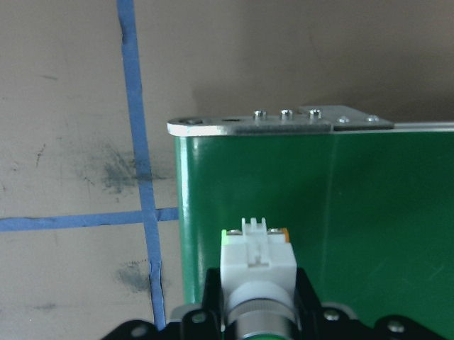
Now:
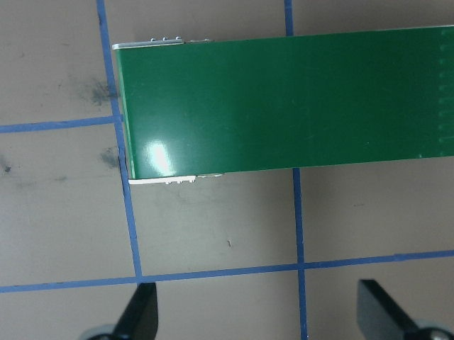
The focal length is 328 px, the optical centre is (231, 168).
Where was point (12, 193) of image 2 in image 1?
out of view
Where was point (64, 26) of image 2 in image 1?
[47, 41]
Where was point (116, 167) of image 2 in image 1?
[145, 291]
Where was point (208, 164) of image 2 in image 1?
out of view
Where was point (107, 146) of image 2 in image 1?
[129, 260]
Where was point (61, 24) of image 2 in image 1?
[40, 36]
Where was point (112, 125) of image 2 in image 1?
[140, 225]
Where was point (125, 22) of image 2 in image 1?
[176, 41]
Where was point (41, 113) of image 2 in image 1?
[5, 202]
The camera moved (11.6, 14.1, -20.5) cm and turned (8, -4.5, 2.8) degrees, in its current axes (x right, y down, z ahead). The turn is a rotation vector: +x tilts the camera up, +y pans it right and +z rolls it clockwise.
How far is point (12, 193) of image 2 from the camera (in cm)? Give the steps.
Same point in image 1: out of view, so can't triangulate
Depth by eye ≈ 46.6 cm
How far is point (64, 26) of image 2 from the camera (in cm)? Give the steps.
Same point in image 1: (47, 41)
Lens distortion: small
Corrected for the turn = (47, 41) rotated by (-8, 4.5, -2.8) degrees = (82, 103)
Parallax in y = 103 - 26 = 77 px
Pixels from centre = 103 - 168 = -65 px
Depth = (focal length × move down - pixels from centre × move ahead) / parallax = (328 × 14.1 - (-65) × (-20.5)) / 77 = (4624.8 - 1332.5) / 77 = 3292.3 / 77 = 42.8 cm
